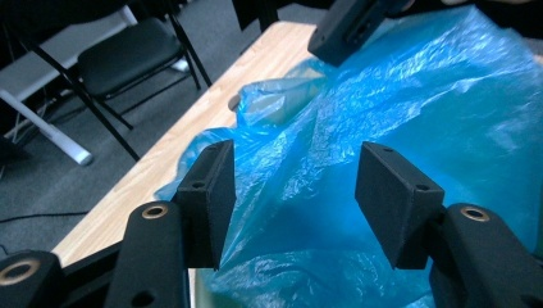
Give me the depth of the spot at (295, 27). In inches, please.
The distance between the lens and the spot at (295, 27) is 23.3 inches.
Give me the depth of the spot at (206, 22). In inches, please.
The distance between the lens and the spot at (206, 22) is 79.2 inches.
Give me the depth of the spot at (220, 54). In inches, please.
The distance between the lens and the spot at (220, 54) is 67.9 inches.
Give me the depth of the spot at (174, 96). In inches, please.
The distance between the lens and the spot at (174, 96) is 60.9 inches.
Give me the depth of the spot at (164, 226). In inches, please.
The distance between the lens and the spot at (164, 226) is 2.5 inches.
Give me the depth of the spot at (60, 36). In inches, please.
The distance between the lens and the spot at (60, 36) is 55.4 inches.
